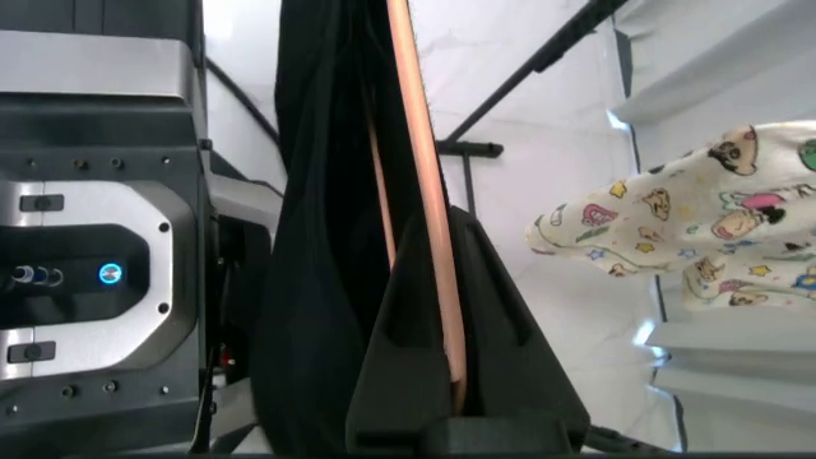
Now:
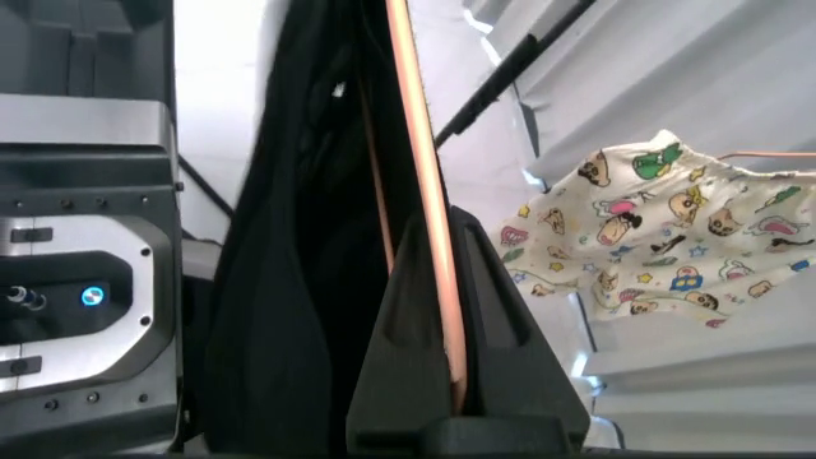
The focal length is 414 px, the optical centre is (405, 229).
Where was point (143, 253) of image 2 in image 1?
[161, 228]
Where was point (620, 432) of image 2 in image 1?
[679, 406]
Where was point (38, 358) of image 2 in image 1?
[52, 344]
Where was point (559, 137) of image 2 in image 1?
[658, 74]
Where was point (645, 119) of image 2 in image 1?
[782, 56]
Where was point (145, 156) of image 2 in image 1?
[165, 109]
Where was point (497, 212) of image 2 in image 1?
[572, 158]
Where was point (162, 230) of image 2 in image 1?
[184, 199]
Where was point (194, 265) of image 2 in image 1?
[246, 209]
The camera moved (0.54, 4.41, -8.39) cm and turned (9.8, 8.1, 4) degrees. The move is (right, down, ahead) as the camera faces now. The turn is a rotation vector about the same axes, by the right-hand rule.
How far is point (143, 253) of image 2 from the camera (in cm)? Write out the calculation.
Same point in image 1: (161, 228)
Lens distortion: small
With the camera's turn undone = (161, 228) rotated by (-9.8, -8.1, -4) degrees = (72, 325)
Shift in y = 325 - 253 = 72 px
Pixels from centre = 325 - 229 = 96 px
Depth = (focal length * move down - pixels from centre * move ahead) / shift = (414 * 4.41 - 96 * (-8.39)) / 72 = (1825.74 - (-805.44)) / 72 = 2631.18 / 72 = 36.5 cm
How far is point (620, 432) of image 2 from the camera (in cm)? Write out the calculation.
Same point in image 1: (679, 406)
Lens distortion: small
With the camera's turn undone = (679, 406) rotated by (-9.8, -8.1, -4) degrees = (634, 459)
Shift in y = 459 - 432 = 27 px
Pixels from centre = 459 - 229 = 230 px
Depth = (focal length * move down - pixels from centre * move ahead) / shift = (414 * 4.41 - 230 * (-8.39)) / 27 = (1825.74 - (-1929.7)) / 27 = 3755.44 / 27 = 139.1 cm
